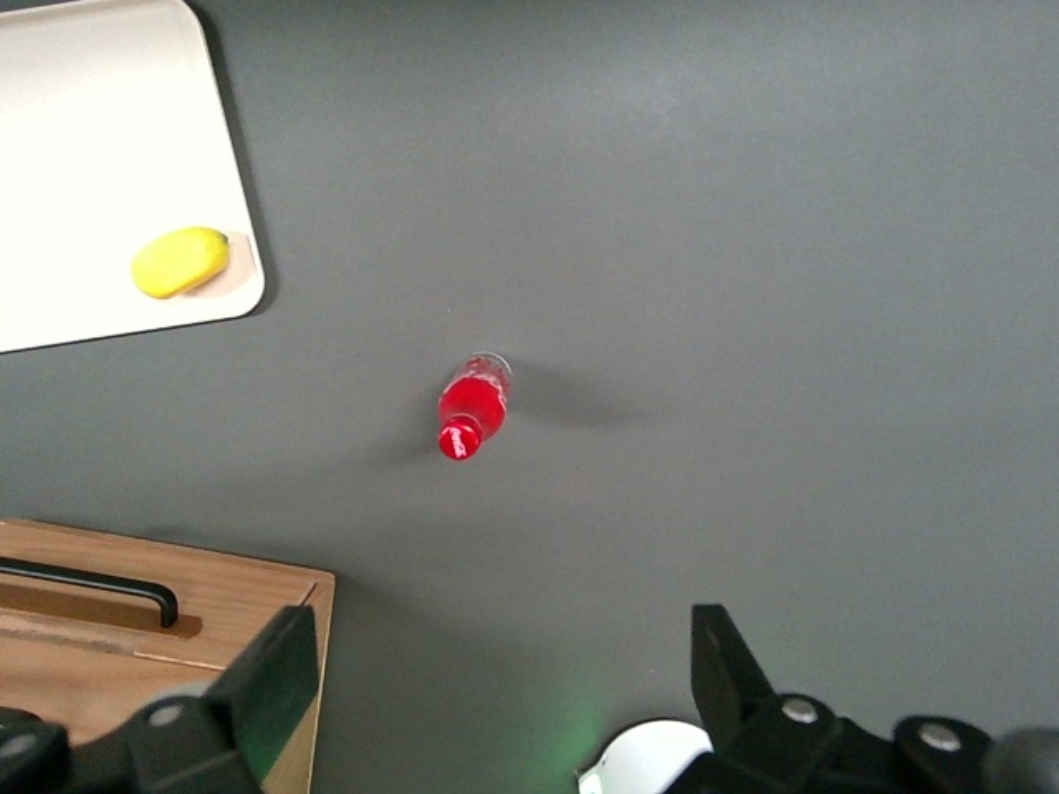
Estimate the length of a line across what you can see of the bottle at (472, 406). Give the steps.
Physical size ≈ 5.0 cm
Edge pixels: (439, 401), (504, 411)
Size in the image = √((504 − 439)² + (411 − 401)²) = 66 px
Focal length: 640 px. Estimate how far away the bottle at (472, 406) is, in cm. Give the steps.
Depth = focal length × physical size / size in the image = 640 × 5.0 / 66 = 48.5 cm
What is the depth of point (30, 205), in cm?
55.1
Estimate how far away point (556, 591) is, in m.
0.654
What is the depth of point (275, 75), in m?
0.531
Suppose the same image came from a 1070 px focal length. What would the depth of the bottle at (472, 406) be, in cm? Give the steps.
Depth = focal length × physical size / size in the image = 1070 × 5.0 / 66 = 81.1 cm
